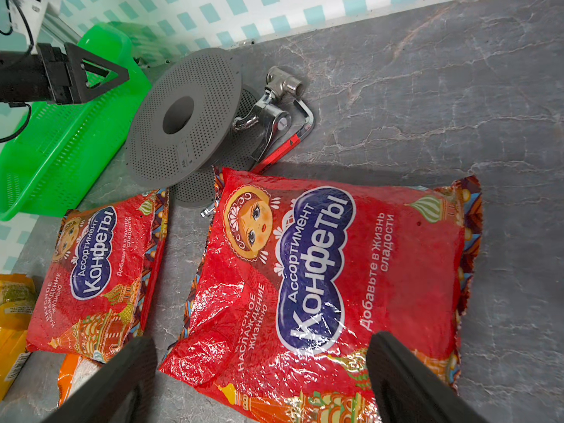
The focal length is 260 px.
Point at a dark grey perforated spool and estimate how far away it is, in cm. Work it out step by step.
Position in the image: (162, 153)
Edge pixels: (144, 186), (225, 51)
Size in pixels = √((225 − 144)² + (186 − 51)²) = 157 px
Physical size ≈ 19.4 cm
Distance = focal length × physical size ÷ size in pixels = 260 × 19.4 ÷ 157 = 32.1 cm
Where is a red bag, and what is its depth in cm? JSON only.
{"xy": [329, 264], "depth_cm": 19.1}
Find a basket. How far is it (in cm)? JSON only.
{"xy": [51, 164], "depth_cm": 44.3}
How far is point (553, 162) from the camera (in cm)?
19.5
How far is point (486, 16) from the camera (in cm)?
25.6
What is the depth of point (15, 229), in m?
0.616
